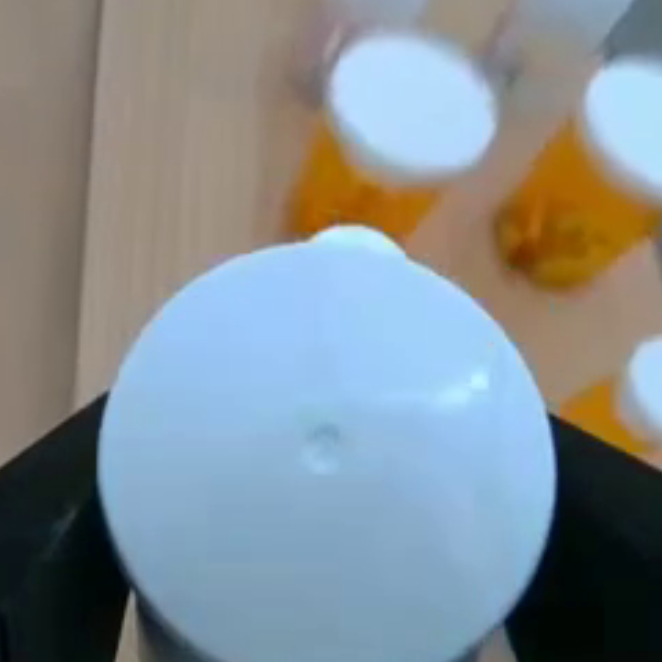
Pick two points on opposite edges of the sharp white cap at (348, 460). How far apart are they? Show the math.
True span ≈ 3.9 cm
Endpoints: (123, 560), (532, 379)
Span in pixels = √((532 − 123)² + (560 − 379)²) = 447 px
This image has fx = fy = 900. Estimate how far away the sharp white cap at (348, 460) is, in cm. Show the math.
Depth = focal length × true span / span in pixels = 900 × 3.9 / 447 = 7.9 cm
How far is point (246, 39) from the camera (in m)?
0.319
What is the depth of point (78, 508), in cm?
7.5
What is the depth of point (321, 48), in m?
0.296
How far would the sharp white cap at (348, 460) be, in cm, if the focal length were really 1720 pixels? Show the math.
Depth = focal length × true span / span in pixels = 1720 × 3.9 / 447 = 15.0 cm
